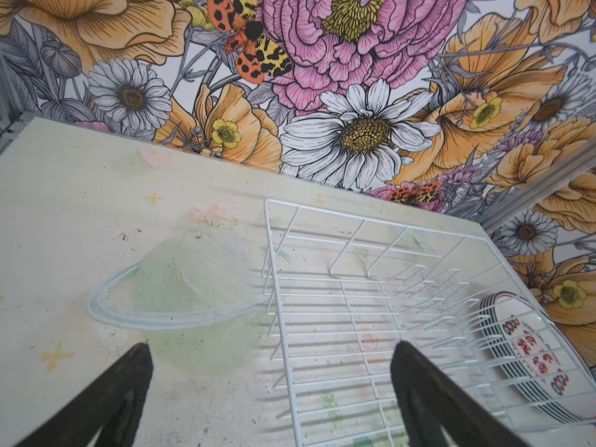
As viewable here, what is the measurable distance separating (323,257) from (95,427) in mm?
407

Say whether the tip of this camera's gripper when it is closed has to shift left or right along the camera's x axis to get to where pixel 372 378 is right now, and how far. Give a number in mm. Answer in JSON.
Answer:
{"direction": "right", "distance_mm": 110}

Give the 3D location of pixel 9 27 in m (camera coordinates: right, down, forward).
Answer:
(-0.403, -0.257, 0.301)

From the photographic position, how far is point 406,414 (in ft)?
0.32

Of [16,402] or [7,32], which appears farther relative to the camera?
[7,32]

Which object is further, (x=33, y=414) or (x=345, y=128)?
(x=345, y=128)

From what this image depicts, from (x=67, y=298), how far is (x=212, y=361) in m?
0.17

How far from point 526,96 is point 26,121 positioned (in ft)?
3.06

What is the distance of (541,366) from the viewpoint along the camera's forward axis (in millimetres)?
492

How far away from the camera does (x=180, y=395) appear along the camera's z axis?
9.97 inches

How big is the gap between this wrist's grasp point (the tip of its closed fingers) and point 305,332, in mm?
279

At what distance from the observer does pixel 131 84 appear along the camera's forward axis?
0.39m

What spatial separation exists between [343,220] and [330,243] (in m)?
0.08

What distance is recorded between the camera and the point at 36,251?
262 mm

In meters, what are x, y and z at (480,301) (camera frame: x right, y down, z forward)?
(0.382, 0.152, 0.582)

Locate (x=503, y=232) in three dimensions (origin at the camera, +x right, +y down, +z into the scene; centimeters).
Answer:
(62.1, 2.5, 83.9)

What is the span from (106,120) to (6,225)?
9.40 inches

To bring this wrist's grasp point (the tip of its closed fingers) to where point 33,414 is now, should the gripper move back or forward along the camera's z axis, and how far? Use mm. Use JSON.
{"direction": "forward", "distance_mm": 103}

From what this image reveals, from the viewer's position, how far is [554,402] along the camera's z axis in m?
0.42

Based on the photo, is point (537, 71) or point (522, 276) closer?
point (537, 71)

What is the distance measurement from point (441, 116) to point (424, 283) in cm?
32.2

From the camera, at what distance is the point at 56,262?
265 millimetres

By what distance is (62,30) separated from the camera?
317 millimetres

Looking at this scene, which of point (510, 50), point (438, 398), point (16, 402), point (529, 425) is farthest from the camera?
point (510, 50)

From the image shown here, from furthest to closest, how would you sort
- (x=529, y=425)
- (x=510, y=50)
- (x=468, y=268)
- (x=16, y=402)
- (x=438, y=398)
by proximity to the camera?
(x=468, y=268), (x=510, y=50), (x=529, y=425), (x=16, y=402), (x=438, y=398)

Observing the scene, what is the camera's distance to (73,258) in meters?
0.28

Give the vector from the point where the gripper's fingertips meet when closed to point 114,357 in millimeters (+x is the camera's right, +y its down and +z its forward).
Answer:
(-179, 81, 149)
